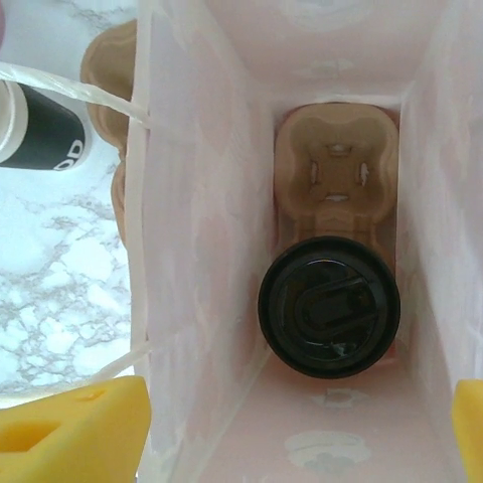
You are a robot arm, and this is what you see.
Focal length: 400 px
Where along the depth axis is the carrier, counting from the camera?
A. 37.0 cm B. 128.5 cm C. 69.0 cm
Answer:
A.
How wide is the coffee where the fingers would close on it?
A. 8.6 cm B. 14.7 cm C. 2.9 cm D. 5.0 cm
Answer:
A.
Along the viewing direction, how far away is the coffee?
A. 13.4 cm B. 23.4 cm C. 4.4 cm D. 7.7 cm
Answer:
B.
